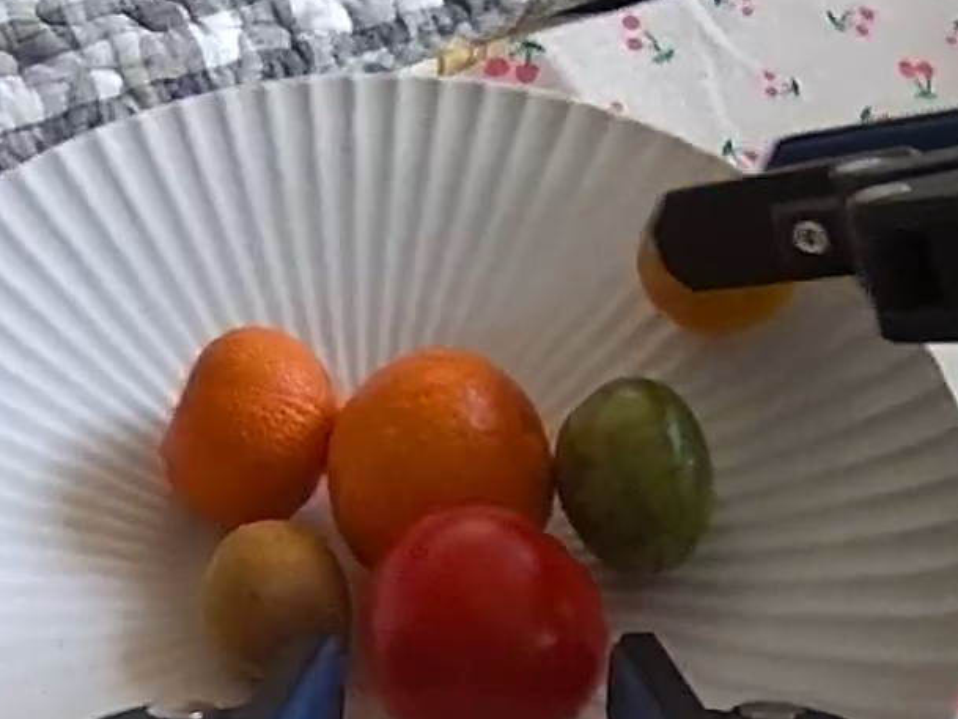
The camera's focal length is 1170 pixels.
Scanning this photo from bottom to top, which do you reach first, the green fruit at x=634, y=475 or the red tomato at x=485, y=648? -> The red tomato
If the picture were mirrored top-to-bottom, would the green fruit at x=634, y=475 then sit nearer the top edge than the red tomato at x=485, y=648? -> No
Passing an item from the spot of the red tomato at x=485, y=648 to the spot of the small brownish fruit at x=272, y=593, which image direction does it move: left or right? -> Left
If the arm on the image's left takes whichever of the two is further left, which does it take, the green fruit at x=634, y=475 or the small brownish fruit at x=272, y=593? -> The small brownish fruit
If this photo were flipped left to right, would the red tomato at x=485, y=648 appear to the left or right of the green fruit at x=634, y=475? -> Right
